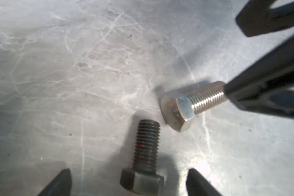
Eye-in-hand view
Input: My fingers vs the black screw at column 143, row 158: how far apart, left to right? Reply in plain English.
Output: Roughly 0.9 cm right.
